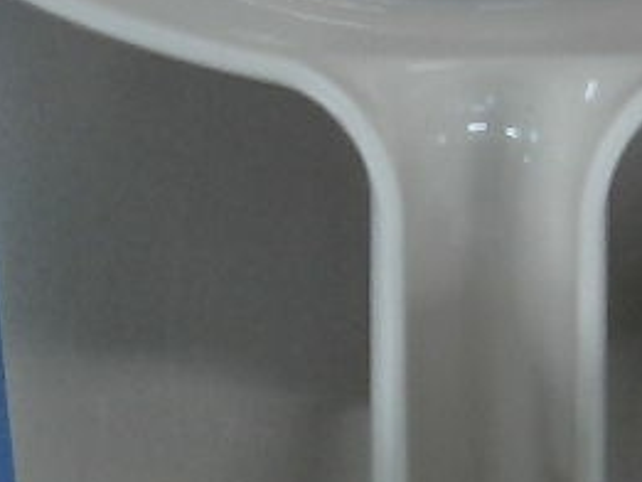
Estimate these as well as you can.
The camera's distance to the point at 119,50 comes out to 8.5 in.
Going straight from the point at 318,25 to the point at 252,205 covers 1.5 in.
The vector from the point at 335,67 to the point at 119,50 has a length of 2.9 in.
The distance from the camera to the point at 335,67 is 6.1 in.
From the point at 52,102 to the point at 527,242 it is 4.1 in.
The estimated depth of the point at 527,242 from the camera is 6.1 in.
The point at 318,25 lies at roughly 7.8 in from the camera.
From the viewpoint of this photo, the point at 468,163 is 6.2 in away.
